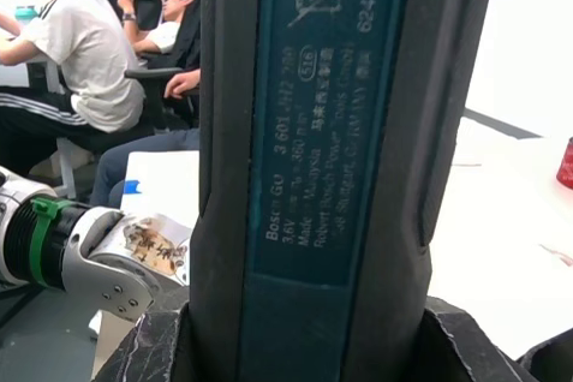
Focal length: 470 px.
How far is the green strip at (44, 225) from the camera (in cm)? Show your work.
Physical size ≈ 4.4 cm
Edges: (30, 270), (53, 199)
Apparent size = √((53 - 30)² + (270 - 199)²) = 75 px
Distance from the camera = focal length × physical size / apparent size = 470 × 4.4 / 75 = 27.6 cm
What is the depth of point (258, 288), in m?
0.064
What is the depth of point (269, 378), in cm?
6.9
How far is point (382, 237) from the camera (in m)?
0.060
